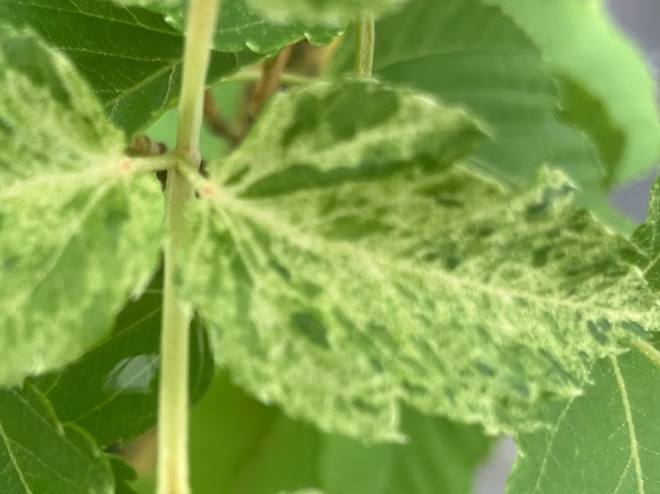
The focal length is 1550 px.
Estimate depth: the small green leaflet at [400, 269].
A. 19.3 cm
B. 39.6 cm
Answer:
A
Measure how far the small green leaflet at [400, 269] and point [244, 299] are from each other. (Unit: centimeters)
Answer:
2.0 cm
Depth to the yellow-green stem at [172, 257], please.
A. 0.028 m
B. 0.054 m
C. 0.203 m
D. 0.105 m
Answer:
C
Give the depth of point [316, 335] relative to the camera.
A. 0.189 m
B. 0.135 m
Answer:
A
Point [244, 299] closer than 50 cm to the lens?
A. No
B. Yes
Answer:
B
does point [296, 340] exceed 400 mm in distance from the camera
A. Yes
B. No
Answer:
B
